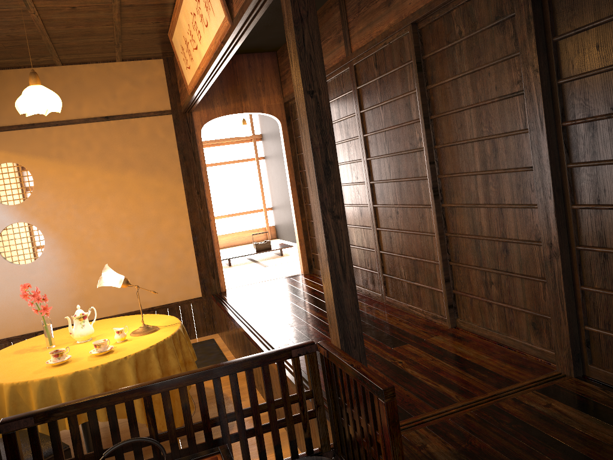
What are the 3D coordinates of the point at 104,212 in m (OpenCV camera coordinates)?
(-2.09, -0.02, 5.49)

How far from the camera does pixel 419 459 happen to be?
2.05 m

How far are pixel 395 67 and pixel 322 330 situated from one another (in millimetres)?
1948

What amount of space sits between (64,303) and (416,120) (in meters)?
4.00

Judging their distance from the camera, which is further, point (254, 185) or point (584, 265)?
point (254, 185)

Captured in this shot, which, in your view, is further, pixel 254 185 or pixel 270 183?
pixel 254 185

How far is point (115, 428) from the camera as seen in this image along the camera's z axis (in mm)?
1846

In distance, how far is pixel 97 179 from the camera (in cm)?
546

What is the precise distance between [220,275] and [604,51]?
14.8 ft

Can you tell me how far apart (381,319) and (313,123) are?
2262 mm

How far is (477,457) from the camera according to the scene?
2003mm

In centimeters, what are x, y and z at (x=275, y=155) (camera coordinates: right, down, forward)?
(-57, -108, 964)

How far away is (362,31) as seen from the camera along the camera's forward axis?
4013 mm

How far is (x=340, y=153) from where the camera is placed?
4.83 m

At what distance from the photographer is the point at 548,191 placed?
2.50m

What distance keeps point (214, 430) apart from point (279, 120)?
3.59 meters

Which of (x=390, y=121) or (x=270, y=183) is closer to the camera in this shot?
(x=390, y=121)

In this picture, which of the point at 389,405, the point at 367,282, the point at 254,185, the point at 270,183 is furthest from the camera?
the point at 254,185

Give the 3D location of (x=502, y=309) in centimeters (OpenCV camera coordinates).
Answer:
(114, 55, 309)

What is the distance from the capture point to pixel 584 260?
2463 mm

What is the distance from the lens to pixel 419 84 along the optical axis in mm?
3413

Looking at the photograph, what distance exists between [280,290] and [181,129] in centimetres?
203

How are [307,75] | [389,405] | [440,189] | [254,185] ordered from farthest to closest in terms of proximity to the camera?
[254,185], [440,189], [307,75], [389,405]
